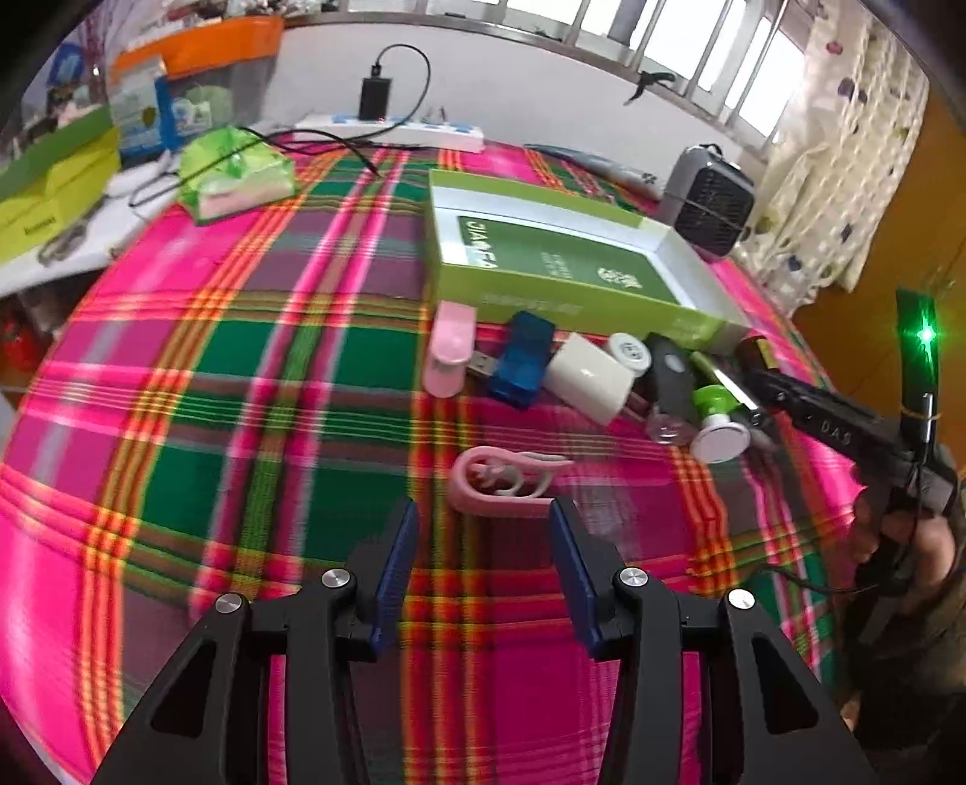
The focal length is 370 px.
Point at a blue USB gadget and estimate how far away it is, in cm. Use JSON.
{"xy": [519, 355], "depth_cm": 16.8}
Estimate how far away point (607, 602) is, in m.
0.07
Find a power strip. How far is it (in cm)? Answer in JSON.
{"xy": [458, 137], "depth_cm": 38.3}
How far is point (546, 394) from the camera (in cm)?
17.9
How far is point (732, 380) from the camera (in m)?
0.19
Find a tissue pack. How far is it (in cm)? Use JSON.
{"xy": [235, 176], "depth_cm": 19.0}
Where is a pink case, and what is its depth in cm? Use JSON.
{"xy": [448, 348], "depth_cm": 15.0}
